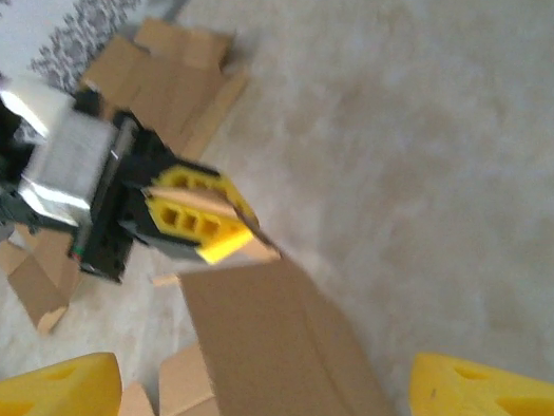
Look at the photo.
Identify the one closer to the camera: the raised box panel near (284,360) or point (163,181).
The raised box panel near (284,360).

Find the depth of point (552,225).
Approx. 28.5 cm.

For point (436,74) and point (225,137), whose distance to the camera is larger?
Point (225,137).

the depth at point (168,412)?
Approx. 37.1 cm.

Which is further into the scene, point (157,316) or point (518,10)?
Point (157,316).

Q: distance between point (157,316) and the raised box panel near (284,360)?
Approx. 31.0 cm.

Using depth, how far is point (163,181) from point (552,225)?
Approx. 25.8 cm.

Could you work out the distance between point (436,74) and point (225,137)?
Approx. 23.2 cm.

